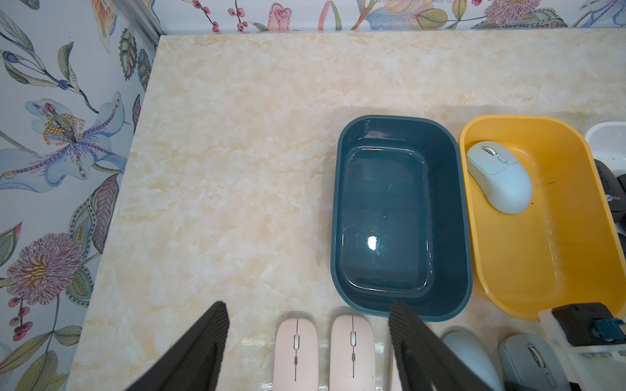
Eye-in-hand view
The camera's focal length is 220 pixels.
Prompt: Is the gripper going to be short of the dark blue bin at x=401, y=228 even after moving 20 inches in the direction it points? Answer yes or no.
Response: no

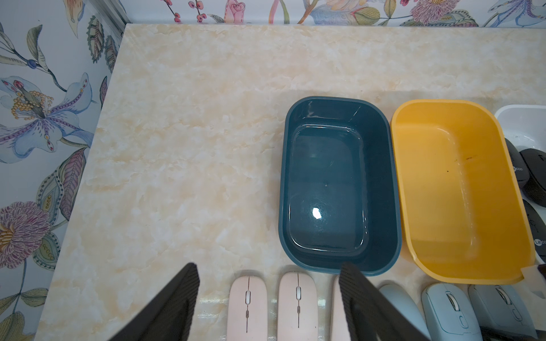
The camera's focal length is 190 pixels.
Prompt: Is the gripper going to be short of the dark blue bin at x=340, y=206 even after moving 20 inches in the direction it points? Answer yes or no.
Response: no

